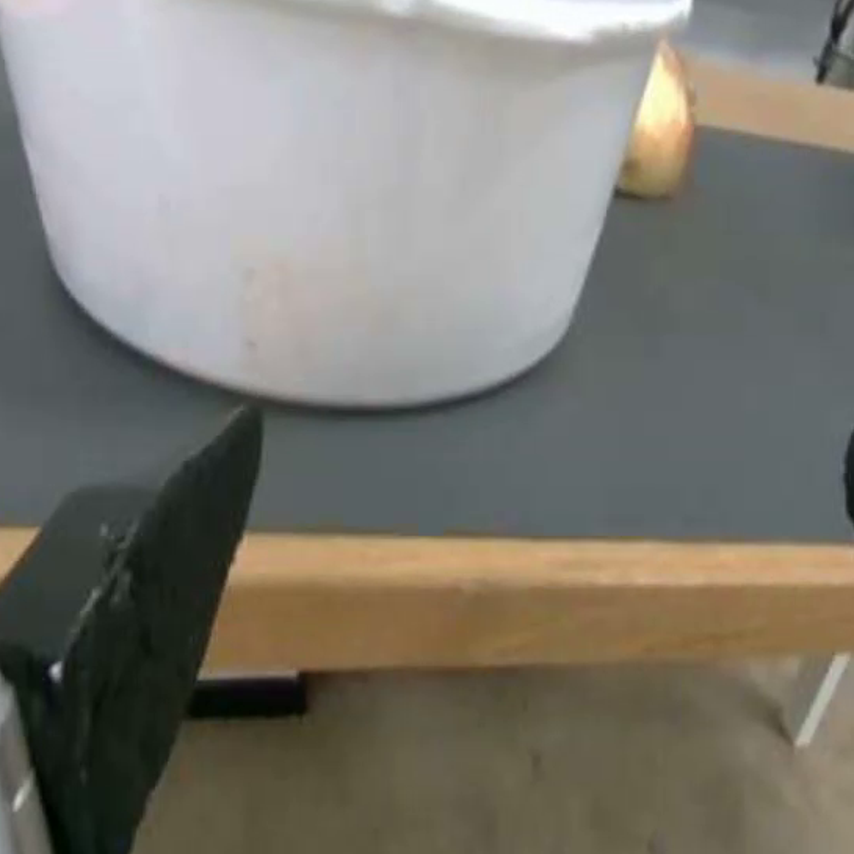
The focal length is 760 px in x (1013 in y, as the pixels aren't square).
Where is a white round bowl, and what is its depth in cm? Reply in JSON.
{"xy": [306, 152], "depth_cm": 18.6}
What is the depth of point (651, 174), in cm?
40.8
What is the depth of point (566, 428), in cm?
25.4
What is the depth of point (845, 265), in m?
0.42
